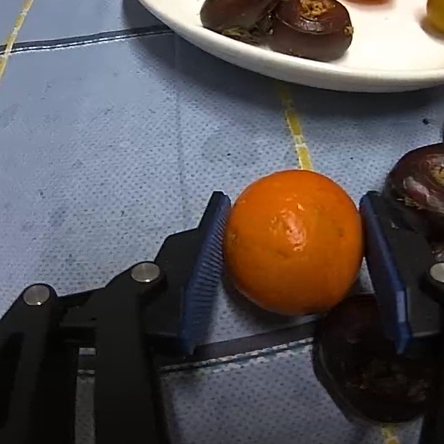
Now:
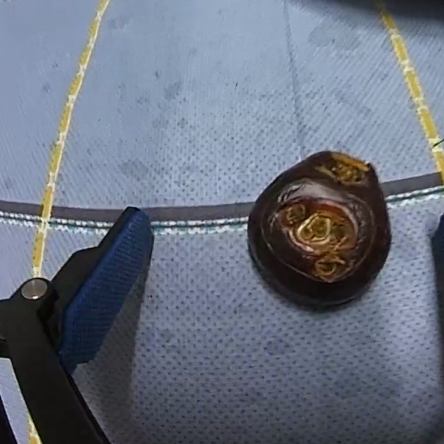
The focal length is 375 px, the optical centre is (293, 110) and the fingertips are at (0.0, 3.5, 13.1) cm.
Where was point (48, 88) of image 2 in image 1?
out of view
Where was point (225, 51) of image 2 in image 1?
[110, 167]
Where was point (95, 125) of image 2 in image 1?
out of view
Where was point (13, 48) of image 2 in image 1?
out of view
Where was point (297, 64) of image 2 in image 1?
[187, 187]
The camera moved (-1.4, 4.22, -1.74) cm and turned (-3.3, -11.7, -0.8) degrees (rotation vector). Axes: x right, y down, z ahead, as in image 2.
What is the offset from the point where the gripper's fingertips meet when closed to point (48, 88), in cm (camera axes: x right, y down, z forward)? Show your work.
In image 1: out of view, so can't triangulate
Depth by eye ≈ 16.3 cm
Right of the camera ≈ -12.6 cm
Down from the camera ≈ -1.1 cm
From the fingertips = (right, down, depth) − fingertips = (-12.6, -1.1, 16.3) − (0.0, 3.5, 13.1) = (-12.6, -4.6, 3.2) cm
Would the fingertips close on that exact spot? no
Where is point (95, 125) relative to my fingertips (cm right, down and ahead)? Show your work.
In image 1: out of view, so can't triangulate
Depth by eye ≈ 14.9 cm
Right of the camera ≈ -8.8 cm
Down from the camera ≈ 0.7 cm
From the fingertips = (right, down, depth) − fingertips = (-8.8, 0.7, 14.9) − (0.0, 3.5, 13.1) = (-8.8, -2.8, 1.8) cm
Would the fingertips close on that exact spot? no
